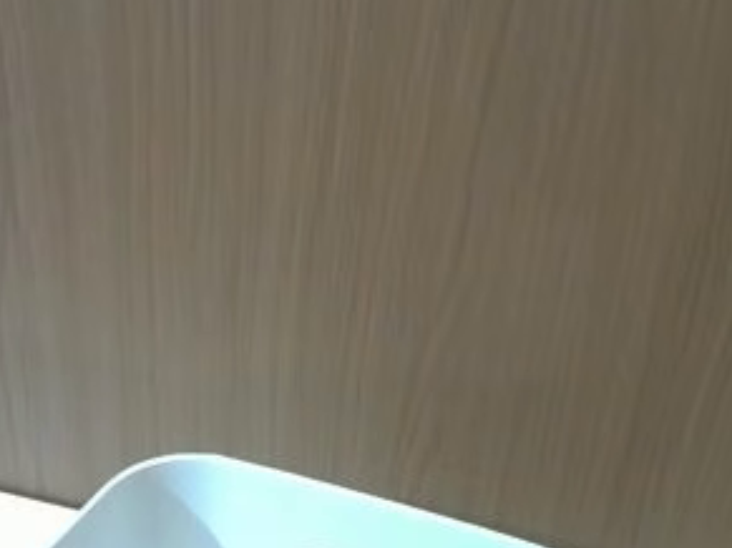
proximity winner the surface at (469, 473) vs the surface at (489, 28): the surface at (489, 28)
the surface at (298, 31) depth: 367 mm
the surface at (388, 373) camera range: 421 mm
the surface at (423, 421) distance from lens: 428 mm
depth margin the surface at (184, 310) over the surface at (388, 137): 63 mm
